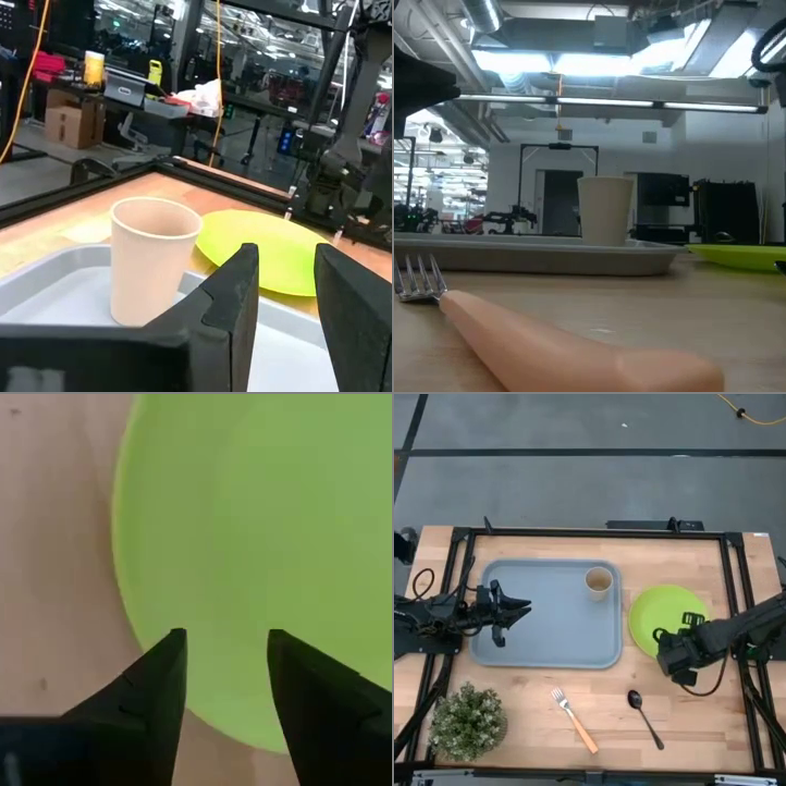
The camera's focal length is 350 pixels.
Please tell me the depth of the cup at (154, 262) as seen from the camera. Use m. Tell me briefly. 0.31 m or so.
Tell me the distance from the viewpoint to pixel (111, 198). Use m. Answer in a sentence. It's roughly 0.60 m from the lens.
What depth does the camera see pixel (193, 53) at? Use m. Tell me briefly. Roughly 3.15 m.
